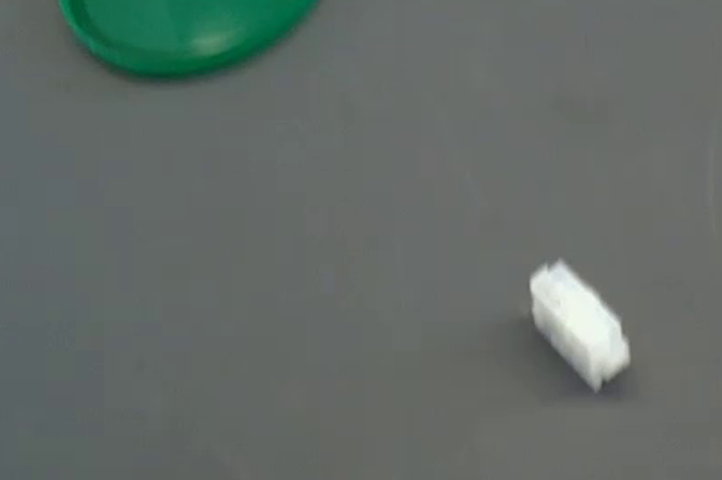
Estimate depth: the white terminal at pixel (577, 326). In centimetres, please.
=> around 26 centimetres
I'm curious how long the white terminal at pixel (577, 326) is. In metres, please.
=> around 0.03 metres
